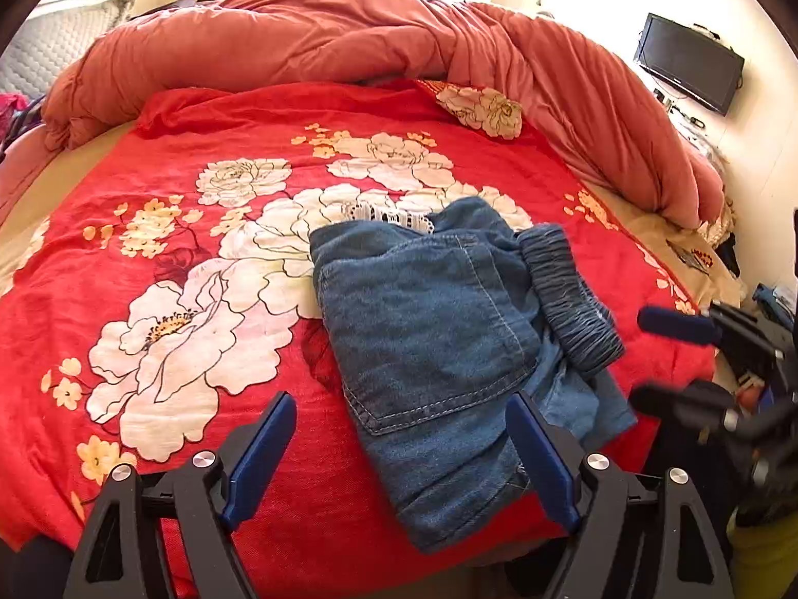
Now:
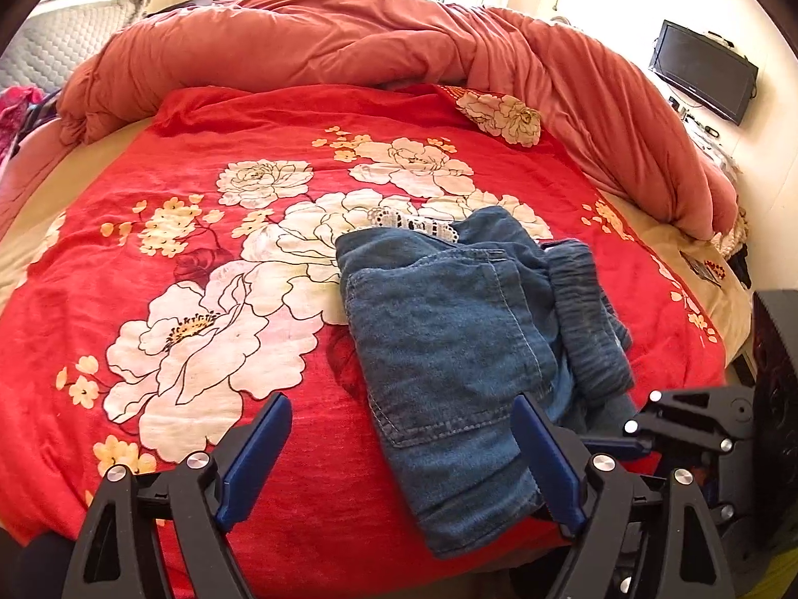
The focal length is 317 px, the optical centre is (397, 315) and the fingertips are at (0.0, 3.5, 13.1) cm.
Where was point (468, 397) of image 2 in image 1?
[445, 380]
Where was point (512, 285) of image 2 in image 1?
[486, 266]
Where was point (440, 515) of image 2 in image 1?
[418, 505]
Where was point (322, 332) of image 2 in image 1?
[297, 326]
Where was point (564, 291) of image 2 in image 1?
[540, 268]
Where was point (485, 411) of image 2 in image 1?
[464, 394]
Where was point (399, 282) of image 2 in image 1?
[370, 270]
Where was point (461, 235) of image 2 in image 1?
[437, 226]
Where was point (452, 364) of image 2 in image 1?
[426, 348]
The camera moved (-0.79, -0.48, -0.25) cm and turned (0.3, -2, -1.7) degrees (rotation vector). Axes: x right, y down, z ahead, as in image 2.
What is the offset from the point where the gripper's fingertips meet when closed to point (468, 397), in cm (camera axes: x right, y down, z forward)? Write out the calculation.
Same point in image 1: (445, 380)
Lens distortion: too large to triangulate
Depth ≈ 13.9 cm
Right of the camera = (x - centre x) · depth / focal length = (468 - 397) · 13.9 / 317 = 3.1 cm
Down from the camera = (y - centre y) · depth / focal length = (397 - 315) · 13.9 / 317 = 3.6 cm
Offset = (right, down, depth) - fingertips = (3.1, 3.6, 13.9) - (0.0, 3.5, 13.1) = (3.1, 0.1, 0.8) cm
Between the fingers? maybe
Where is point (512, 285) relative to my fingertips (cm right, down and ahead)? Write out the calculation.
Same point in image 1: (486, 266)
Lens distortion: too large to triangulate
Depth ≈ 17.0 cm
Right of the camera ≈ 6.5 cm
Down from the camera ≈ -1.7 cm
Offset = (right, down, depth) - fingertips = (6.5, -1.7, 17.0) - (0.0, 3.5, 13.1) = (6.5, -5.2, 3.9) cm
Between the fingers? no
